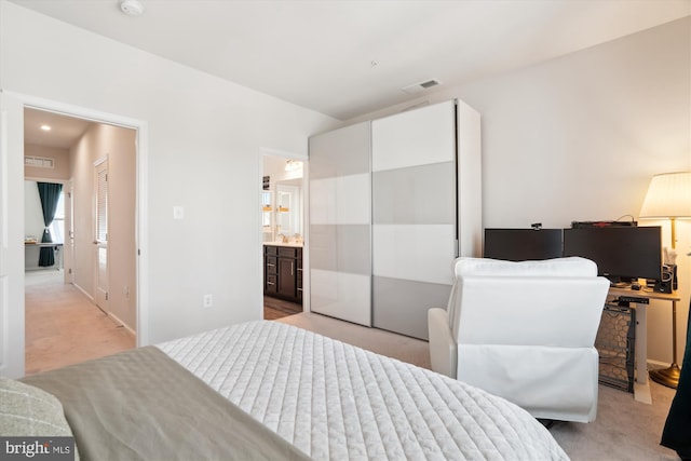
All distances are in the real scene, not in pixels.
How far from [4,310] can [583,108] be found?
15.7 ft

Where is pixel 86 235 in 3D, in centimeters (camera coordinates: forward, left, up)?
(542, 432, -9)

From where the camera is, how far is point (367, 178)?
3748 millimetres

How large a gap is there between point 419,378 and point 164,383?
0.87 m

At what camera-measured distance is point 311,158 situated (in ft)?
14.2

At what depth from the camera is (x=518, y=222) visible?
3258mm

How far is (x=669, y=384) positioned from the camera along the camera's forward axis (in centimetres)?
237

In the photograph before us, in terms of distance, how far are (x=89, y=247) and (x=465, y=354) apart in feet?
19.7

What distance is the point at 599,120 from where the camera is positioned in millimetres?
2832

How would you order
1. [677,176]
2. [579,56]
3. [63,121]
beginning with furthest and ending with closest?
[63,121], [579,56], [677,176]

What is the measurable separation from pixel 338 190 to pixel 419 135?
122 cm

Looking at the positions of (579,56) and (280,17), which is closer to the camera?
(280,17)

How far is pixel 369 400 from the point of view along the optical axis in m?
1.00

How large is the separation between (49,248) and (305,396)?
10.5 meters

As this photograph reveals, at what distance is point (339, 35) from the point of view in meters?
2.62

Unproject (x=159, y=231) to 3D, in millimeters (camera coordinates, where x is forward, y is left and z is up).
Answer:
(2941, 1687, -10)

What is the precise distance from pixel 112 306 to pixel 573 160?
5383 millimetres

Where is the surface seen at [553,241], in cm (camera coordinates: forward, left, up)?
(279, -179, -9)

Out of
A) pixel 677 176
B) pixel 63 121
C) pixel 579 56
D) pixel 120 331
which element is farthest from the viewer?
pixel 63 121

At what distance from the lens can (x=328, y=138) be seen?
13.5ft

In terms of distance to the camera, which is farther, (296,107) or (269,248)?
(269,248)

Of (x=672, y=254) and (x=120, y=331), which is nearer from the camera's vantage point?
(x=672, y=254)

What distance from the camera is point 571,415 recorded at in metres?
1.77
